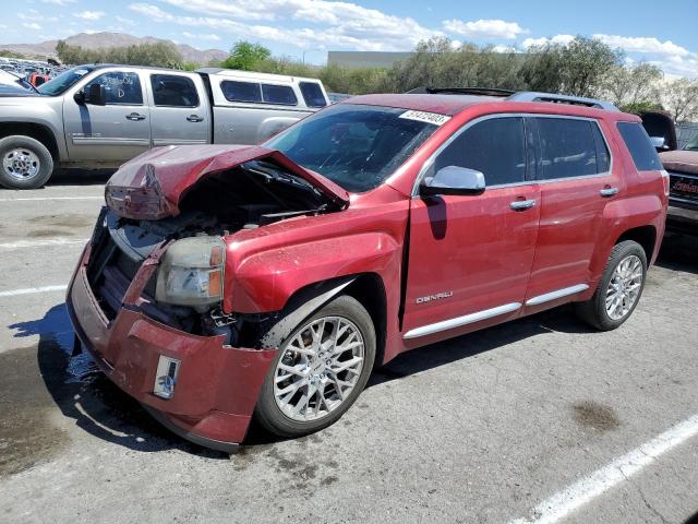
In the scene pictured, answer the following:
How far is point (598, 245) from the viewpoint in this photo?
15.6 feet

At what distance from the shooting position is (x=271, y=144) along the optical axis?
457cm

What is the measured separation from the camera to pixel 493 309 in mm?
4094

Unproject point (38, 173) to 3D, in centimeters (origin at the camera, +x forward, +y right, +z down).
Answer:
(934, -489, -140)

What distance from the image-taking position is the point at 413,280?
138 inches

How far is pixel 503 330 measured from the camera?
509 centimetres

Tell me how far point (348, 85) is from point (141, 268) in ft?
185

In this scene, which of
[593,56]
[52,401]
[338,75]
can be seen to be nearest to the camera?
[52,401]

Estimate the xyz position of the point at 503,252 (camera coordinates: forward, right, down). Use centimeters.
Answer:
(396, 103, -6)

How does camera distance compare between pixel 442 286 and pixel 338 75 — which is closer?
pixel 442 286

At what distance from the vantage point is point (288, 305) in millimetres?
2977

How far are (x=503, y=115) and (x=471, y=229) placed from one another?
91 cm

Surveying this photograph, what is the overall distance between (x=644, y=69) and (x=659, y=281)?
37.3 m

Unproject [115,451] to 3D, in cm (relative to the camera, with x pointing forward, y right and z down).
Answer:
(297, -117, 95)

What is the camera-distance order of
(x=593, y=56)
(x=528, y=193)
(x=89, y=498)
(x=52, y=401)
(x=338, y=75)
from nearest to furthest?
(x=89, y=498)
(x=52, y=401)
(x=528, y=193)
(x=593, y=56)
(x=338, y=75)

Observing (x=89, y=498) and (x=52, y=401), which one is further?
(x=52, y=401)

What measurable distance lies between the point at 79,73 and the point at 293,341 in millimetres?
8917

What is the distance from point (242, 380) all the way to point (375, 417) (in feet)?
3.29

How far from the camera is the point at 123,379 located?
290cm

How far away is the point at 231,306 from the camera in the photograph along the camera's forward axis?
2777 millimetres

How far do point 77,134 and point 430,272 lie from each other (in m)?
8.04

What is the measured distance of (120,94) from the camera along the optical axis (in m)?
10.0

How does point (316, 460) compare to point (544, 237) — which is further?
point (544, 237)
